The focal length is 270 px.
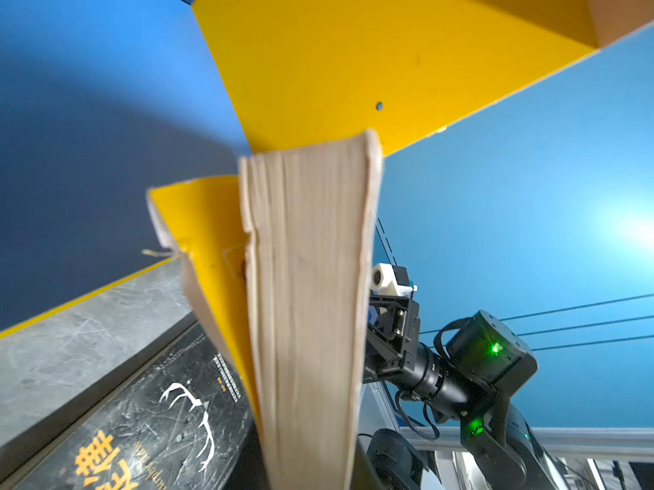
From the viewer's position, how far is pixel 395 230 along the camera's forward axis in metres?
0.622

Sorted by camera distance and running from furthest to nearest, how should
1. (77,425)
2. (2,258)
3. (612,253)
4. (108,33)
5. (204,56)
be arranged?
(612,253) > (204,56) > (77,425) > (108,33) > (2,258)

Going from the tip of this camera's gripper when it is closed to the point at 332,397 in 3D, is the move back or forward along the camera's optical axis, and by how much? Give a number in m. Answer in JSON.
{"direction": "back", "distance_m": 0.039}

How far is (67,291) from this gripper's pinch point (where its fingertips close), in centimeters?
10.2

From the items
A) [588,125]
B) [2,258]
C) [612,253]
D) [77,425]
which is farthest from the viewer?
[612,253]

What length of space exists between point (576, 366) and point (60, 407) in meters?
0.816

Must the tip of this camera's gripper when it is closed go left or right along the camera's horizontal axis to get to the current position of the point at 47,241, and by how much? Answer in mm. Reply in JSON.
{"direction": "left", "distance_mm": 103}

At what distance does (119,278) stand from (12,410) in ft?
0.539

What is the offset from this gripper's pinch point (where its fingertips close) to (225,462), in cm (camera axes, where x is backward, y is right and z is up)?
(-20.3, -10.3, -17.5)

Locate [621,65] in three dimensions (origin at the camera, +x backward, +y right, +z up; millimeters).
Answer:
(-443, 428, 247)

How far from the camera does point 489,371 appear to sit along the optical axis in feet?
1.058

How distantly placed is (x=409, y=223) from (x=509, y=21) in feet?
1.425

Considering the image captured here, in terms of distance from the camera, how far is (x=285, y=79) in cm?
24.2

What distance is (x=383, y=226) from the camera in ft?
2.061

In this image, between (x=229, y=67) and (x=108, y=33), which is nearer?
(x=108, y=33)

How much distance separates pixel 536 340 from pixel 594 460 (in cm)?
31.4

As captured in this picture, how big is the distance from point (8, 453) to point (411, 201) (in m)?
0.615

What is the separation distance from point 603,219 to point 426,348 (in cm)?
40.1

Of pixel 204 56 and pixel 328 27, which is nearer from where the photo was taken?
pixel 328 27

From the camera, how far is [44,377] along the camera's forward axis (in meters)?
0.195

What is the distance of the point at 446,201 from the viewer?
569 millimetres

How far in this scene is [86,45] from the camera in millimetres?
138

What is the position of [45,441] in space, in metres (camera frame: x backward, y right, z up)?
(-0.187, -0.209, -0.137)

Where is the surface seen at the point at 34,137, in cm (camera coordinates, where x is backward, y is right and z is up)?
(-10.5, -12.5, 4.3)

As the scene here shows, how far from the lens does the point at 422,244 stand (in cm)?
61.1

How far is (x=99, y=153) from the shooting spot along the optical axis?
5.09 inches

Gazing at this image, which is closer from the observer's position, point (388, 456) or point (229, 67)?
point (229, 67)
